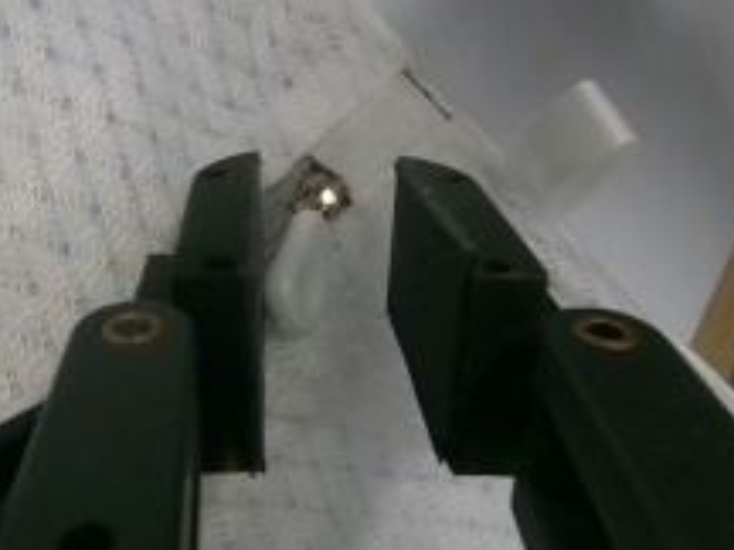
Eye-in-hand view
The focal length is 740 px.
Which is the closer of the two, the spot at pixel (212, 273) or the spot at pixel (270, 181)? The spot at pixel (212, 273) is closer to the camera.
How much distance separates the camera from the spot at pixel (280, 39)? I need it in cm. The depth is 13.3 centimeters.
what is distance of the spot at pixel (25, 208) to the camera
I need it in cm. I'd say 10.1 centimeters.
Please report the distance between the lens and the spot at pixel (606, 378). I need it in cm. Roughly 7.2 centimeters from the viewpoint.
